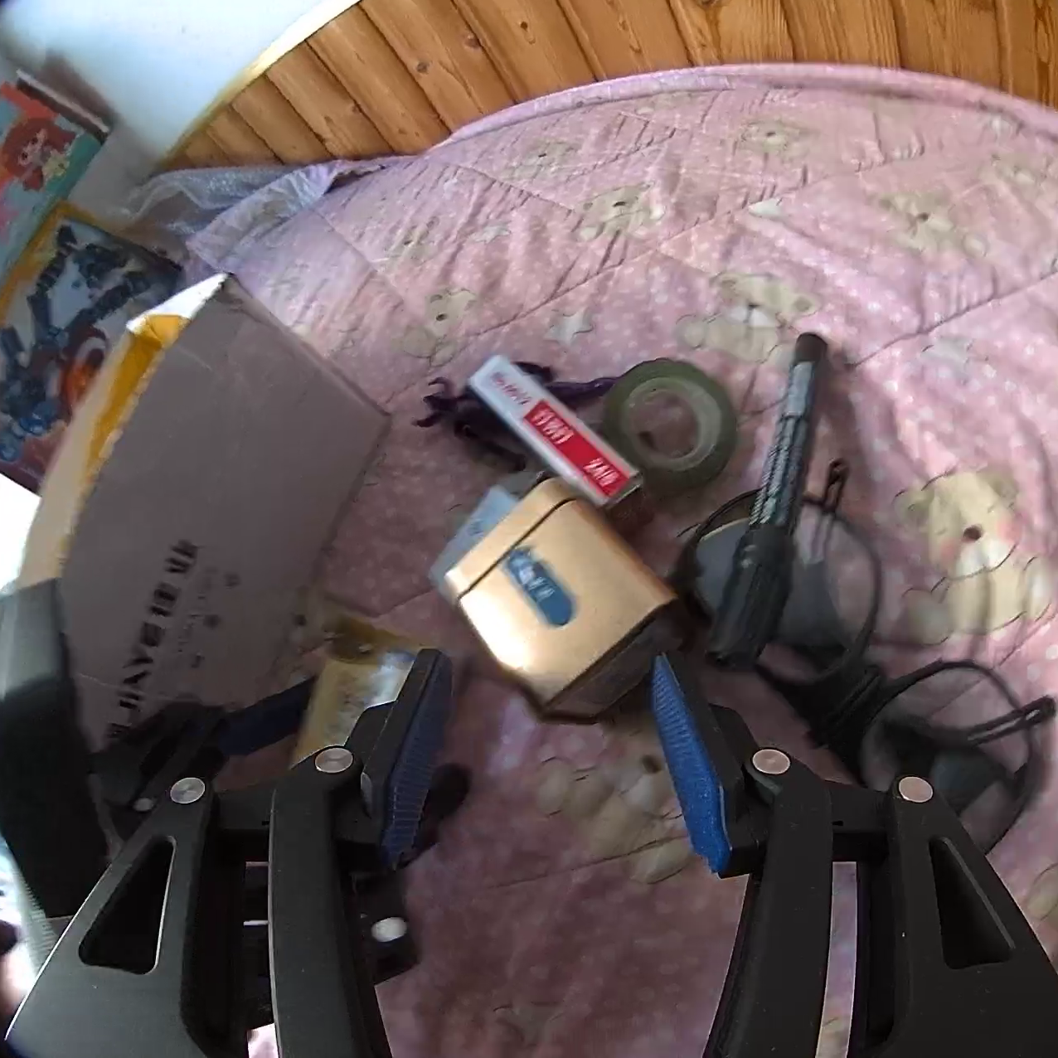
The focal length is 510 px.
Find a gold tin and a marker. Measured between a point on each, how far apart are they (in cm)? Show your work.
Gold tin: pixel (556, 592), depth ≈ 12.9 cm
Marker: pixel (779, 495), depth ≈ 13.4 cm
Offset in the image plane ≈ 6.9 cm
Depth offset = 13.4 - 12.9 = 0.5 cm
Total distance = √(offset in the image plane² + depth offset²) = √(6.9² + 0.5²) = 6.9 cm
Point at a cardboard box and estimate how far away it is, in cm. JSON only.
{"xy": [219, 510], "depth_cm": 18.4}
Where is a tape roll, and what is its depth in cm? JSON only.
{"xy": [672, 424], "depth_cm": 17.3}
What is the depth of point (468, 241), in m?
0.307
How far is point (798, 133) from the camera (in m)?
0.229
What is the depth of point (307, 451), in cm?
21.6
